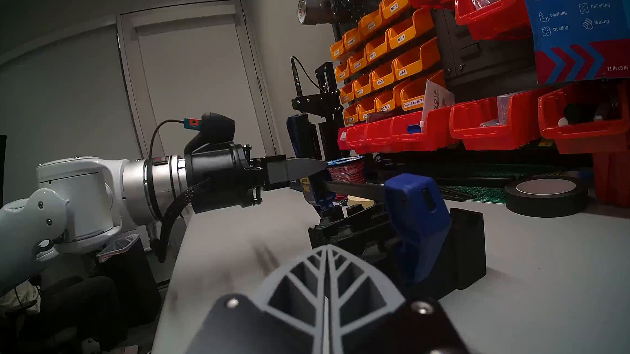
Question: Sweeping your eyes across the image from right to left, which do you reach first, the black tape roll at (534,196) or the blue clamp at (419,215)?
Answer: The black tape roll

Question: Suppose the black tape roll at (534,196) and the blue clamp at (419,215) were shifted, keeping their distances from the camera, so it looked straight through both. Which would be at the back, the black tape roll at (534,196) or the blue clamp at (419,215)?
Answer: The black tape roll

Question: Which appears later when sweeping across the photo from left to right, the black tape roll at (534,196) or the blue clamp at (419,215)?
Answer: The black tape roll

